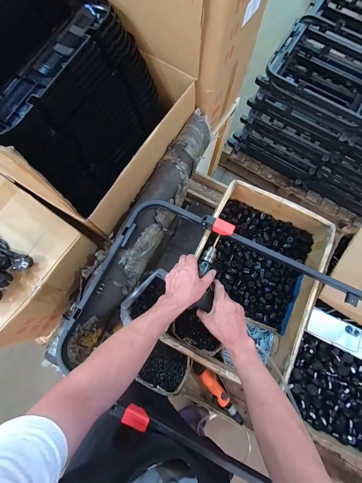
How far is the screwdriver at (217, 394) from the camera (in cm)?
70.9
